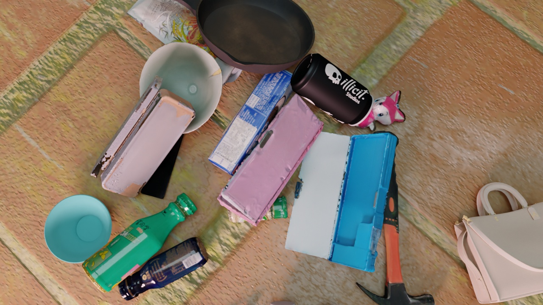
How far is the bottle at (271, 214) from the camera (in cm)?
72.5
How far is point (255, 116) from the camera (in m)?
0.72
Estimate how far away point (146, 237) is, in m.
0.66
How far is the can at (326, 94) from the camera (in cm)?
72.2
